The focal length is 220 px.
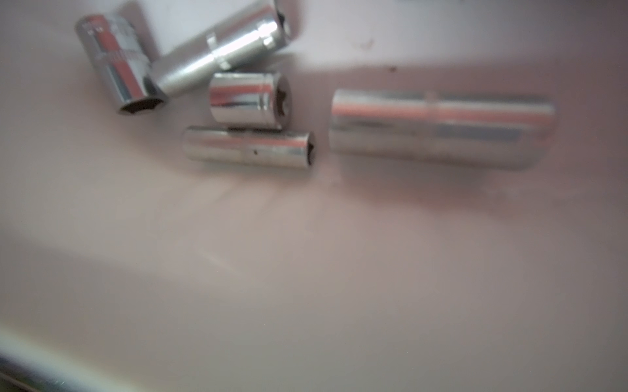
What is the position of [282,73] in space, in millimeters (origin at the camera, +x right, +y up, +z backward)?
(-8, 33, -65)

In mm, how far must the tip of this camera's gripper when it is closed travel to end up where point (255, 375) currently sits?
39

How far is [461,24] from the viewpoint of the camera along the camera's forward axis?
0.054m

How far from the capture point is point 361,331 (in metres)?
0.081

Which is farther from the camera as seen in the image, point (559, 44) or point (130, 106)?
point (130, 106)

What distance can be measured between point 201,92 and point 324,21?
0.048m

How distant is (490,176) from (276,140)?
0.063 metres

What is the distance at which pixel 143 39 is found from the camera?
0.259ft

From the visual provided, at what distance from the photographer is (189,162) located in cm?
8.8

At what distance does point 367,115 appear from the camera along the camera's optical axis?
5.5 cm

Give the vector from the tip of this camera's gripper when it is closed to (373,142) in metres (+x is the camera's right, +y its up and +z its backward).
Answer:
(0.016, 0.063, 0.037)

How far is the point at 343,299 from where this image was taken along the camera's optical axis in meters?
0.082

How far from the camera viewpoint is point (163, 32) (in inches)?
3.01

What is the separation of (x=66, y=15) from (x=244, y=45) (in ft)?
0.262

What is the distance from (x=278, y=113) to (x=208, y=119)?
32mm

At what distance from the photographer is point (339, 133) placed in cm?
5.9

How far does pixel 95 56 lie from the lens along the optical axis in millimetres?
73

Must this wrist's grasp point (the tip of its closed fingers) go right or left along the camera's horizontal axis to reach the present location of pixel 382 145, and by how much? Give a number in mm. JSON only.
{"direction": "right", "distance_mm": 19}

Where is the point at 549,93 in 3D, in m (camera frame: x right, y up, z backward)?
(0.058, 0.022, -0.053)

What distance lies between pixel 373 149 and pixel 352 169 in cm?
1.2

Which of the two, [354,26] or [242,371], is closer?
[354,26]

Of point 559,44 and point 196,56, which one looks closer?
point 559,44

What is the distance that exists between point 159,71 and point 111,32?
1.8 cm

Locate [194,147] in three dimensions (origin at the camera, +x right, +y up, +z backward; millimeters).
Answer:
(-41, 15, -79)
